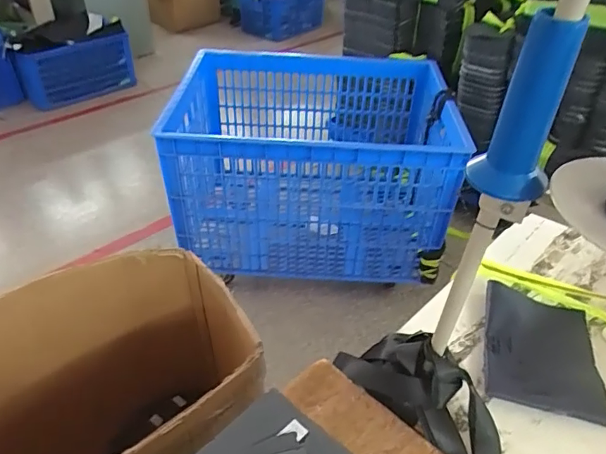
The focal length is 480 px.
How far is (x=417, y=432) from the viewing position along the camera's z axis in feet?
1.646

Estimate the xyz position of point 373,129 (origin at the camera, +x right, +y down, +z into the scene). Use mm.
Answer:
(282, -388, 1922)

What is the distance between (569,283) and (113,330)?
835 mm

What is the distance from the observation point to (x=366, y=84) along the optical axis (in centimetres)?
177.8

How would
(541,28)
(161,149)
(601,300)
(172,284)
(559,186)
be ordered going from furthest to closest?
(161,149) > (172,284) > (601,300) > (559,186) > (541,28)

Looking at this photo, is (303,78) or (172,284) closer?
(172,284)

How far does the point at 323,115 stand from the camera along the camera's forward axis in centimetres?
191.3

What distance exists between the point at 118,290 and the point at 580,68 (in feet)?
4.798

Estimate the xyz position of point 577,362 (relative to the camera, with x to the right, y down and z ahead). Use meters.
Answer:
(0.327, 0.161, 0.576)

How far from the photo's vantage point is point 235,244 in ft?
5.289

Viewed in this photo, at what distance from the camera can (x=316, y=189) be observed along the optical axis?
4.775 feet

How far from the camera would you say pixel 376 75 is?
175.2 cm

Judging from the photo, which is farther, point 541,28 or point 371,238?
point 371,238

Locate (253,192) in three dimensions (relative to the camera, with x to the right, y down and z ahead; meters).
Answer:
(-0.149, -0.103, 1.450)

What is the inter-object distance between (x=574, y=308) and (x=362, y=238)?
0.884 metres

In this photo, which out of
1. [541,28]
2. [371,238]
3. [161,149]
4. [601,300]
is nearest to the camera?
[541,28]

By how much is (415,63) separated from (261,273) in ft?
3.007

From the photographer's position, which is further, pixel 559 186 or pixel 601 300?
pixel 601 300

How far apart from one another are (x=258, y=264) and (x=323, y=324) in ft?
1.079

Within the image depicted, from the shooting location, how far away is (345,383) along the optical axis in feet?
1.783

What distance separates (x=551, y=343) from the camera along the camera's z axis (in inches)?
23.44

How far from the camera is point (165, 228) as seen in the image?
2.161 m

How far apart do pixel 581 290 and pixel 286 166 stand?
881mm
